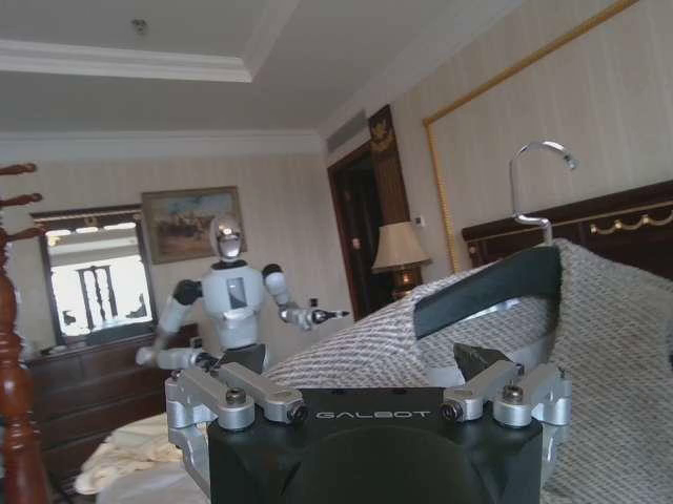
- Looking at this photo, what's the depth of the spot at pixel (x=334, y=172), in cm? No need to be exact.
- 414 centimetres
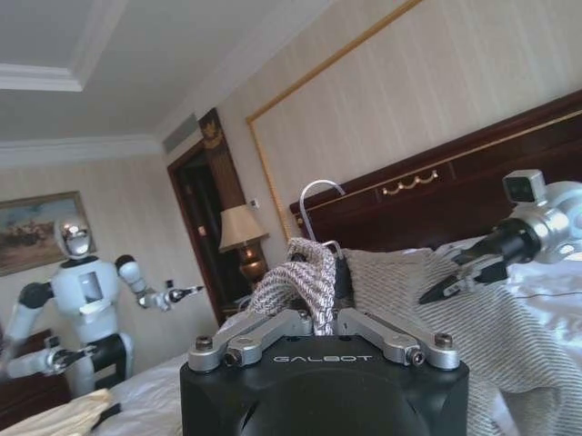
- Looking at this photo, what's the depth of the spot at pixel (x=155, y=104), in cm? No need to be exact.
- 337 centimetres
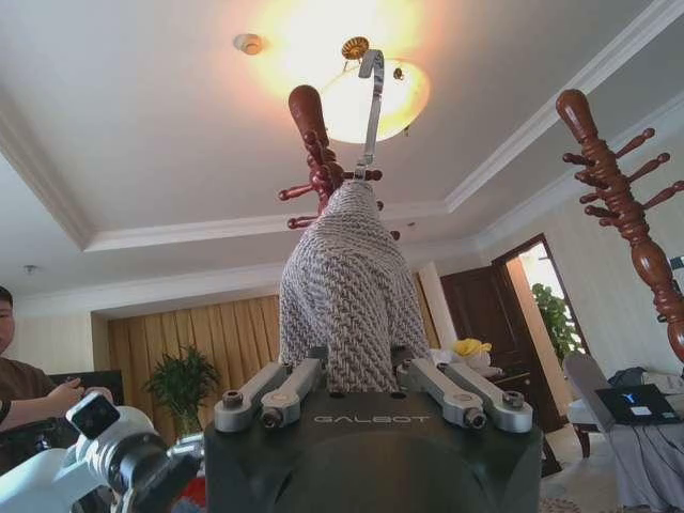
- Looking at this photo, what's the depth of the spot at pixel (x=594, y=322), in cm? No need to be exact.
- 415 centimetres
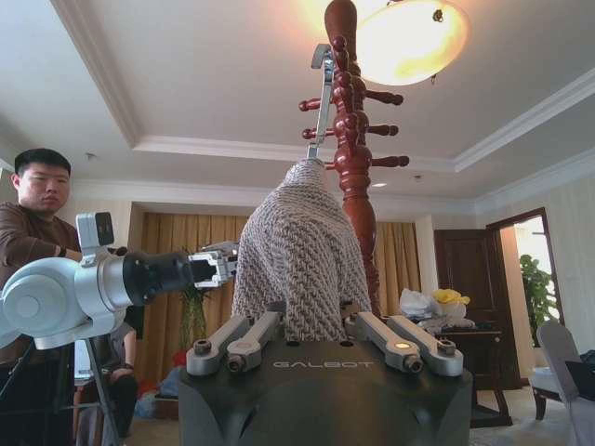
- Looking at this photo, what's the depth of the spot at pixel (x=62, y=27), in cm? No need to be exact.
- 201 centimetres
